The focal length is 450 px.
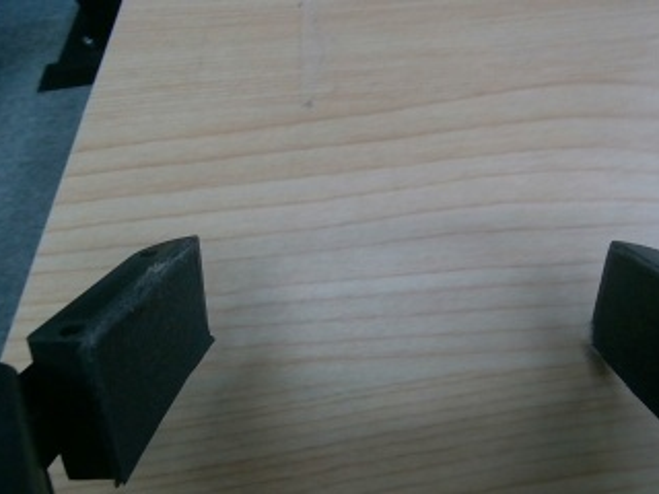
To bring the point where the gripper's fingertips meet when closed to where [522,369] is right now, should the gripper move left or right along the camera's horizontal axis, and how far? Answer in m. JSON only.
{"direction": "right", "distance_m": 0.027}

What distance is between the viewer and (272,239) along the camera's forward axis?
0.420ft

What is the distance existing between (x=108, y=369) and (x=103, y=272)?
0.07 m

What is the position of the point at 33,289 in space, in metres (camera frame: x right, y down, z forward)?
(-0.084, 0.012, 0.133)

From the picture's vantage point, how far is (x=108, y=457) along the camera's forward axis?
0.222 ft

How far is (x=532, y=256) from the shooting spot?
11.2 centimetres

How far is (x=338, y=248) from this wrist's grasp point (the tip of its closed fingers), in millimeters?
19

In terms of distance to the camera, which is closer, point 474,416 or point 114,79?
point 474,416

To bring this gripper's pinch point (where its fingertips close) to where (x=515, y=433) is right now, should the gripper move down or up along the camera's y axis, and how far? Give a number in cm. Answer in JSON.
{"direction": "down", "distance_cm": 3.3}

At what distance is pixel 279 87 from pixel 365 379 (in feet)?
0.34

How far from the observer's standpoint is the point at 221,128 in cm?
15.2

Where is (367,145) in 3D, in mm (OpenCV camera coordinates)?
(12, -32, 139)

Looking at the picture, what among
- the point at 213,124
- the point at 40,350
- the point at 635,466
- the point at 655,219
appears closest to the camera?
the point at 40,350

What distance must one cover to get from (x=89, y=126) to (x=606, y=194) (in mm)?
168

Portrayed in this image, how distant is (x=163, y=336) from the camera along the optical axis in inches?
3.20

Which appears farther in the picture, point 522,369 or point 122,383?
point 522,369

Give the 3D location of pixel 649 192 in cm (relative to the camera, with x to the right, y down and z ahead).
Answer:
(8.7, -1.5, 11.4)

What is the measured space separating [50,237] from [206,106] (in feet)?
0.21

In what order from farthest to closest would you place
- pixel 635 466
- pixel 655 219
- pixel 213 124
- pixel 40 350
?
pixel 213 124 → pixel 655 219 → pixel 635 466 → pixel 40 350

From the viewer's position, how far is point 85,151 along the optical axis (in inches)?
6.16

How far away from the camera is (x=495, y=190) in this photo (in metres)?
0.12

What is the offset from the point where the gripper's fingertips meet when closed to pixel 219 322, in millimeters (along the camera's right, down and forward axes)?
(-46, 12, 6)

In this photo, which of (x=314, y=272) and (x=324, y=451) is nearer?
(x=324, y=451)

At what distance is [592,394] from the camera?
0.311 ft

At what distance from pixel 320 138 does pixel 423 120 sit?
0.03 metres

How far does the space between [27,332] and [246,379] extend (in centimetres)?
6.3

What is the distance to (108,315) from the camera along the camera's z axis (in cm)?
6.8
